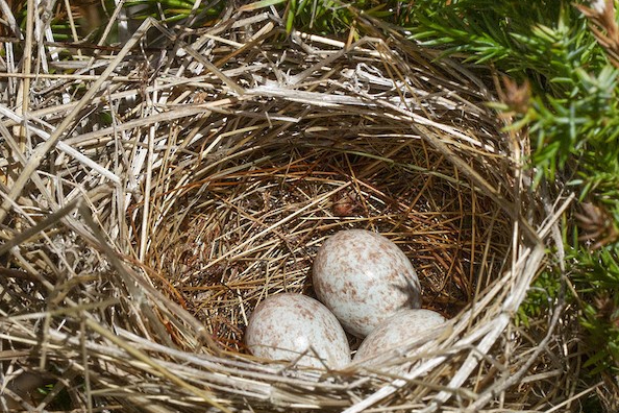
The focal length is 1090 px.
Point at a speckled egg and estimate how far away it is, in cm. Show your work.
Location: (363, 280)
Edge pixels: (318, 251), (416, 307)
Size in the image = sqrt((416 - 318)^2 + (307 - 251)^2) = 113 px
True size: about 2.0 cm
Distance from the camera = focal length * true size / size in the image = 1090 * 2.0 / 113 = 19.3 cm
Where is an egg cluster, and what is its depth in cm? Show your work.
Location: (344, 305)
Edge pixels: (247, 344), (417, 274)
Size in the image = sqrt((417 - 247)^2 + (344 - 274)^2) = 184 px
True size: about 3.2 cm
Distance from the camera = focal length * true size / size in the image = 1090 * 3.2 / 184 = 19.0 cm
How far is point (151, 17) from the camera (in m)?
0.172
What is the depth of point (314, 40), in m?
0.176
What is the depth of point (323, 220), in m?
0.208
